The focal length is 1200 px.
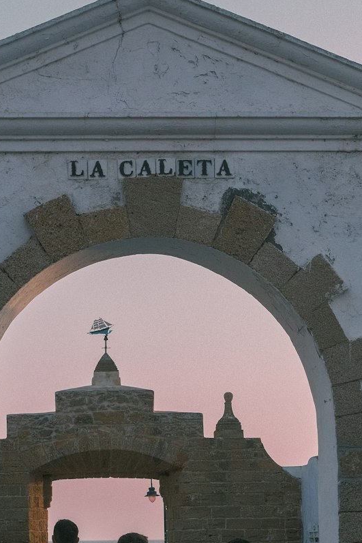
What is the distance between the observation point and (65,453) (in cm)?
1852

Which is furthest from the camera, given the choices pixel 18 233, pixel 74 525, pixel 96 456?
pixel 96 456

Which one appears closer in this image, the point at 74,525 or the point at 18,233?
the point at 74,525

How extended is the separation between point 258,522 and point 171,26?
12.0 meters

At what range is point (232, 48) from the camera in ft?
27.9

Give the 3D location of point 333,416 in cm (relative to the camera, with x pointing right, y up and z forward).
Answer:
(103, -98, 812)

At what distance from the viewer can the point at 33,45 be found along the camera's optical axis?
328 inches

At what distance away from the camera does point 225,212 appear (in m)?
8.30

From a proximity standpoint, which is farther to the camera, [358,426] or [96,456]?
[96,456]

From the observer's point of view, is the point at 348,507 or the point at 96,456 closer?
the point at 348,507

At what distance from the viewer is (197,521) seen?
18673 mm

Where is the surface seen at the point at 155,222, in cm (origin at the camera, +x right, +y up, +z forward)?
(-18, 34, 828)

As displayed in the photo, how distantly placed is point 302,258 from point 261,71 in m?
1.35

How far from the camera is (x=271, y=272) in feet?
27.0

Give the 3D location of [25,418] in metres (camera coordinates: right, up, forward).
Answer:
(-2.46, -2.33, 18.85)

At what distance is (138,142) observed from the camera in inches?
328

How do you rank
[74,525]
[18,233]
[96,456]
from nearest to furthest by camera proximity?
1. [74,525]
2. [18,233]
3. [96,456]

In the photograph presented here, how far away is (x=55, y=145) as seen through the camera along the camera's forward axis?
8.30 meters

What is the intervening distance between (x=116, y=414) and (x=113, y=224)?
10.6 m

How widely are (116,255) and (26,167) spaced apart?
3.36 ft

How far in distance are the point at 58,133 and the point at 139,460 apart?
11.6 metres

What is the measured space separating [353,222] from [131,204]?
1530mm

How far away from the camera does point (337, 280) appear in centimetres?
822
